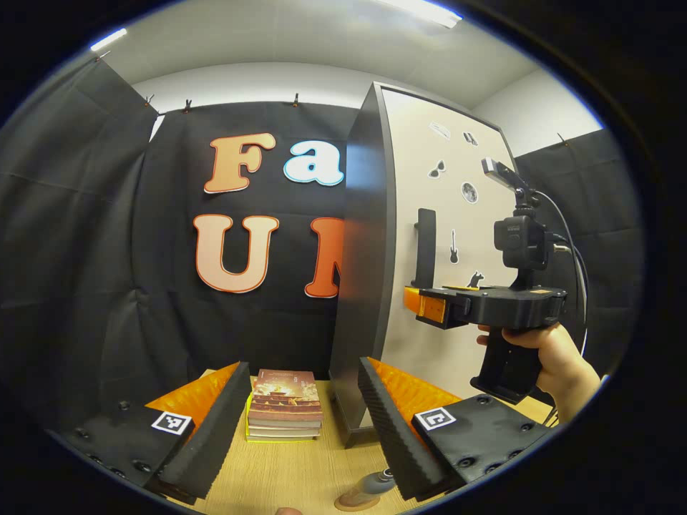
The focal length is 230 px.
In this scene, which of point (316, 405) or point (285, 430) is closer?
point (285, 430)

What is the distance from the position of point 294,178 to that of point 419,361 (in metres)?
0.749

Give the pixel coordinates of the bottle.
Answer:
(376, 483)

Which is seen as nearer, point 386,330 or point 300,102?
point 386,330

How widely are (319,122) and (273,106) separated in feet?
0.782

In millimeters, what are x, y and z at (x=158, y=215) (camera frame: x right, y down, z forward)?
(-690, -191, 647)

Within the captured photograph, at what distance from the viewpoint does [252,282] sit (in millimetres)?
706

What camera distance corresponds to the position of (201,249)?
680 millimetres

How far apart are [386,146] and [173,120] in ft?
3.306

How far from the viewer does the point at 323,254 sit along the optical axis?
2.420 feet

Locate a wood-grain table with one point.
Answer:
(287, 476)

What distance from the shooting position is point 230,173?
2.353 ft

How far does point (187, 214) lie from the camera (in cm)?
68.0

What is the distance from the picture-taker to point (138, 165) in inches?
23.17

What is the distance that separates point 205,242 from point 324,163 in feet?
1.810

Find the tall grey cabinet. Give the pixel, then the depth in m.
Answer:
(366, 249), 0.454 m

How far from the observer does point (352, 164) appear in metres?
0.604

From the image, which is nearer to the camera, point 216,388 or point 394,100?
point 216,388

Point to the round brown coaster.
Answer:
(353, 501)

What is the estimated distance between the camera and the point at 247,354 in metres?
0.706

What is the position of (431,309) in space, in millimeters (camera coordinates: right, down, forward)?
(110, 69, 259)
